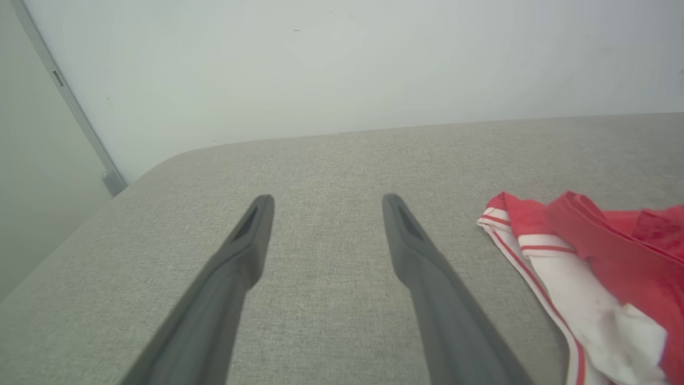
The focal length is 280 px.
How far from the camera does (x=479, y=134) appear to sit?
410 millimetres

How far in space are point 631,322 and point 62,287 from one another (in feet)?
1.489

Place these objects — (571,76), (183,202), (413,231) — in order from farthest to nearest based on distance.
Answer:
(571,76) → (183,202) → (413,231)

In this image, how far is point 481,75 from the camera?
23.54 inches

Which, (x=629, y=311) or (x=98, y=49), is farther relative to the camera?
(x=98, y=49)

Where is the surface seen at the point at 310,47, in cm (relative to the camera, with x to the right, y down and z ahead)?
(-6.8, -31.5, 58.5)

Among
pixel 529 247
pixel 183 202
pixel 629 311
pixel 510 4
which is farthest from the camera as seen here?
pixel 510 4

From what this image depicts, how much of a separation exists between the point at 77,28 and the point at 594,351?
3.235 ft

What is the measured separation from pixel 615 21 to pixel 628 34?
0.045 metres

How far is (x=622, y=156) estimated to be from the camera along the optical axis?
1.027 ft

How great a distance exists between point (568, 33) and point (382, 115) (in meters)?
0.416

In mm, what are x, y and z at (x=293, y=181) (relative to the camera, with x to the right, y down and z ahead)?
(-61, -15, 353)

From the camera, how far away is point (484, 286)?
0.683 ft

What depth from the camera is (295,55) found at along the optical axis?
59.7 cm

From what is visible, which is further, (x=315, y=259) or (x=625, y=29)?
(x=625, y=29)

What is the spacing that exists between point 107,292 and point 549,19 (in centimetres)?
82.4

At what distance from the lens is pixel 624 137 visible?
35.4 cm

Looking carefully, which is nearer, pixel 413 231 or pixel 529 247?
pixel 413 231

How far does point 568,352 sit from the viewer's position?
0.170 m

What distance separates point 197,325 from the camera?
64 mm

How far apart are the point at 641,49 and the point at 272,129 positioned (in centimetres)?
85.0

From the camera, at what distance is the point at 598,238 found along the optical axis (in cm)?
16.2

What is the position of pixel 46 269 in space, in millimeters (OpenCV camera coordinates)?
(-333, 88, 293)
